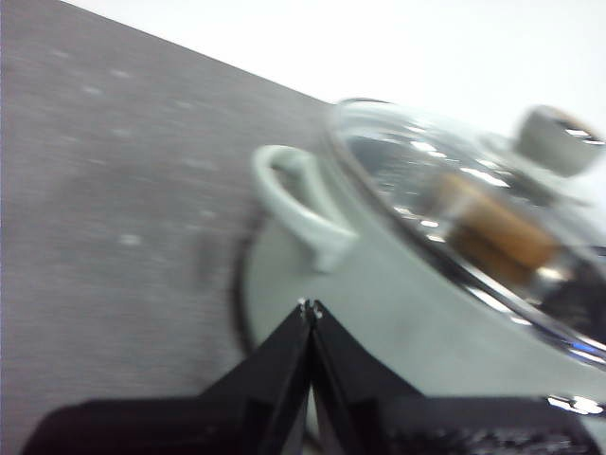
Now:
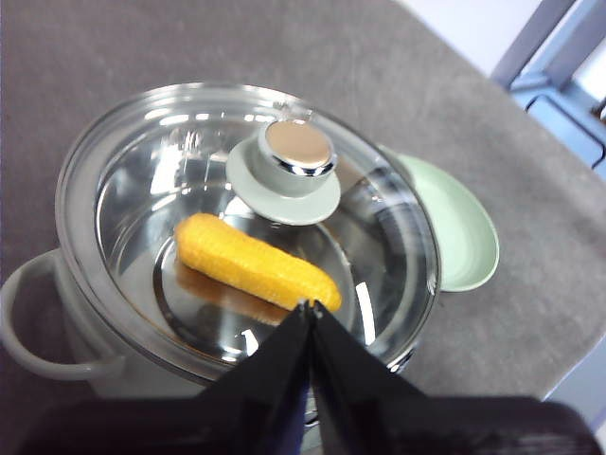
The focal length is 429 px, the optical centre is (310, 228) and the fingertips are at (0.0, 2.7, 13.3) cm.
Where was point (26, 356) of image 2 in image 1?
[282, 192]
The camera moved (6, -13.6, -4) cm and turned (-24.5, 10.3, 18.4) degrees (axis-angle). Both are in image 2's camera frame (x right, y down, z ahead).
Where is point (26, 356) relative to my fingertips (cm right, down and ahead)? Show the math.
Match in image 1: (282, 192)
Lens distortion: small
With the camera's turn undone = (282, 192) rotated by (24.5, -10.3, -18.4) degrees = (149, 13)
Shift in y = 13 − 356 = -343 px
Pixels from centre = 13 − 228 = -215 px
Depth = (focal length × move down − pixels from centre × move ahead) ÷ shift = (429 × (-13.6) − (-215) × (-4)) ÷ (-343) = (-5834.4 − 860) ÷ (-343) = -6694.4 ÷ (-343) = 19.5 cm
Right of the camera = (x − centre x) × depth ÷ focal length = (26 − 310) × 19.5 ÷ 429 = -12.9 cm
Down from the camera = (y − centre y) × depth ÷ focal length = (356 − 228) × 19.5 ÷ 429 = 5.8 cm
Offset = (right, down, depth) − fingertips = (-12.9, 5.8, 19.5) − (0.0, 2.7, 13.3) = (-12.9, 3.1, 6.2) cm
Is that point where the fingertips would close? no
